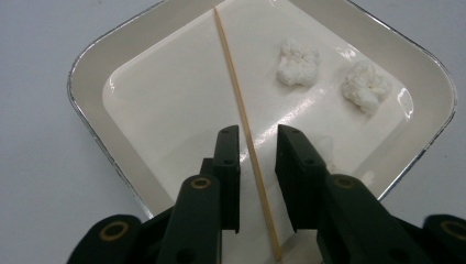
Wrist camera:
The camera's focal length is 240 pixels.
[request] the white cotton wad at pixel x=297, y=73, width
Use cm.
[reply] 1.9 cm
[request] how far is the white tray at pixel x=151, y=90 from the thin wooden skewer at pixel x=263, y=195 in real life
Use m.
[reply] 0.083 m
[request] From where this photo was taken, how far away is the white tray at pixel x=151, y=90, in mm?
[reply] 133 mm
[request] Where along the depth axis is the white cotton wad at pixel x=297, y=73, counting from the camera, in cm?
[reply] 12.5 cm
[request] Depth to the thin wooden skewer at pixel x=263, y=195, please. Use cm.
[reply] 10.9 cm
